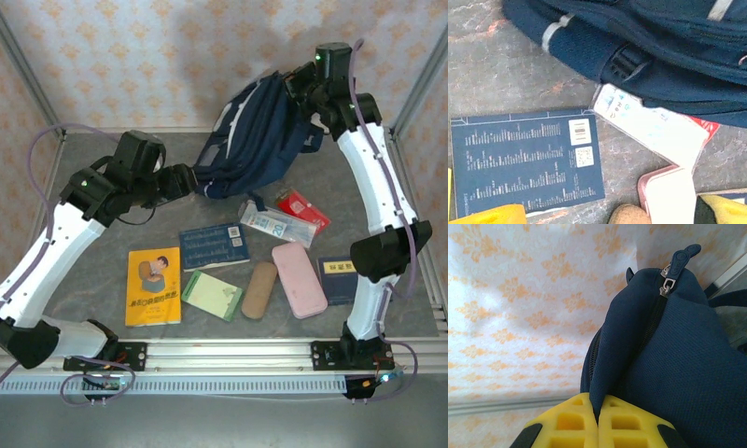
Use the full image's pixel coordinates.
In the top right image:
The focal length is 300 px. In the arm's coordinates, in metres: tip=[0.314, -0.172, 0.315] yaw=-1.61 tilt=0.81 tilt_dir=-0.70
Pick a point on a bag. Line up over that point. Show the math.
Bag: pixel (708, 18)
Where the gripper would land: (476, 167)
Gap right in the picture ~ 0.109 m
Gap up in the picture ~ 0.107 m
Picture right, in the arm's axes = (cos(yaw), sin(yaw)) = (cos(-1.61), sin(-1.61)) = (-0.039, -0.999)
Picture up, in the arm's axes = (-sin(yaw), cos(yaw)) = (0.999, -0.039)
Move = gap right * picture right + gap up * picture up = 0.109 * (-0.039, -0.999) + 0.107 * (0.999, -0.039) = (0.103, -0.113) m
New position = tip + move = (0.314, -0.172) + (0.103, -0.113) = (0.417, -0.285) m
Length of the move = sqrt(0.103**2 + (-0.113)**2) = 0.153 m
Lined up already (within 0.02 m)? 0.153 >= 0.02, so no
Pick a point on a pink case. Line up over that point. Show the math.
Pink case: pixel (673, 222)
Where the gripper would land: (476, 167)
Gap right in the picture ~ 0.275 m
Gap up in the picture ~ -0.090 m
Picture right, in the arm's axes = (cos(yaw), sin(yaw)) = (cos(-1.61), sin(-1.61)) = (-0.039, -0.999)
Picture up, in the arm's axes = (-sin(yaw), cos(yaw)) = (0.999, -0.039)
Move = gap right * picture right + gap up * picture up = 0.275 * (-0.039, -0.999) + (-0.090) * (0.999, -0.039) = (-0.101, -0.271) m
New position = tip + move = (0.314, -0.172) + (-0.101, -0.271) = (0.213, -0.443) m
Length of the move = sqrt((-0.101)**2 + (-0.271)**2) = 0.289 m
Lined up already (within 0.02 m)? 0.289 >= 0.02, so no
